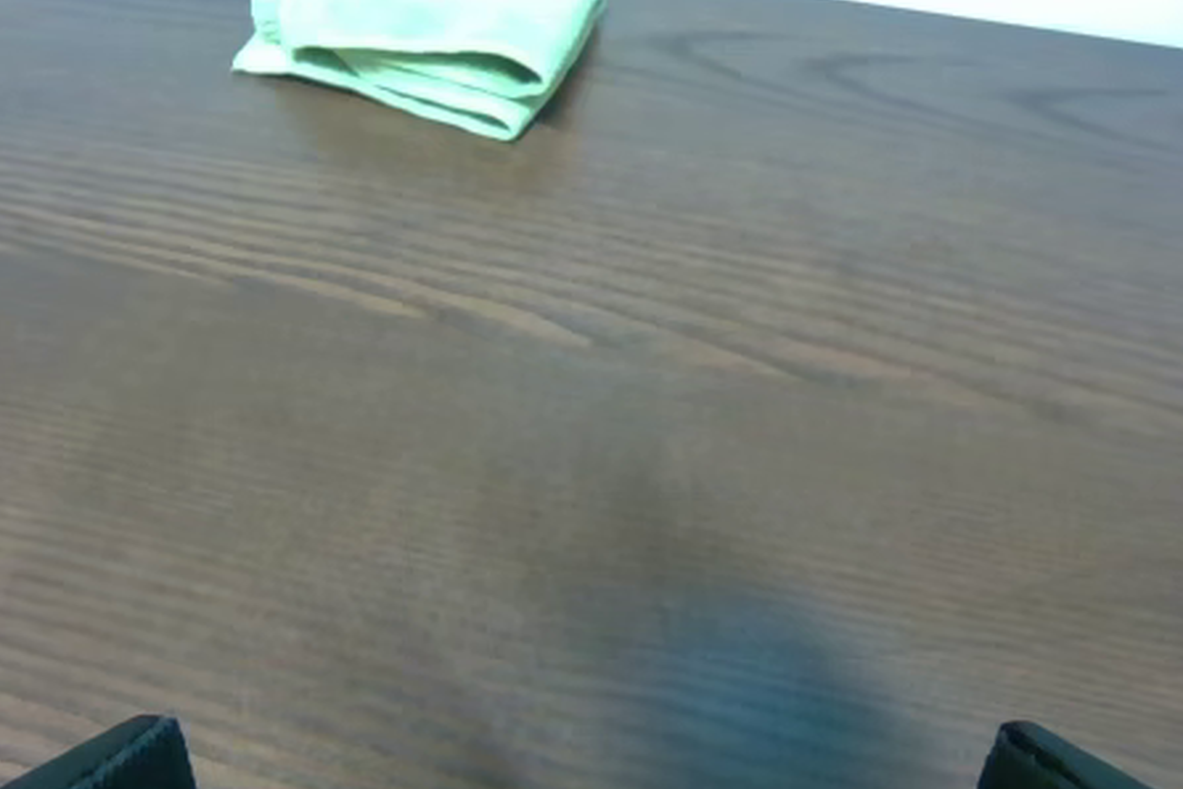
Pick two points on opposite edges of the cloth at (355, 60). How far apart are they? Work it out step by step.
Physical span ≈ 16.9 cm
Opposite edges: (234, 60), (572, 60)
Span in the image = 572 - 234 = 338 px
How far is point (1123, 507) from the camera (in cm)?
28.0
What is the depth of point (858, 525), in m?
0.268
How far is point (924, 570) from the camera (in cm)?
25.9
